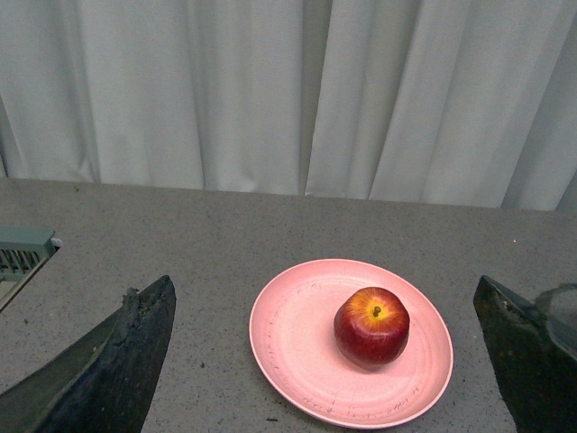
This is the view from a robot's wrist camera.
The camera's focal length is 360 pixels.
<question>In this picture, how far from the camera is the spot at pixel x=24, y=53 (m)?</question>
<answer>0.575 meters</answer>
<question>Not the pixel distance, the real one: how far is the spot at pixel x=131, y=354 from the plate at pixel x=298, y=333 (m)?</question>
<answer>0.368 meters</answer>
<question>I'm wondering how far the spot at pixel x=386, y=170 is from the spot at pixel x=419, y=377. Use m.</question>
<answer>0.383 meters</answer>
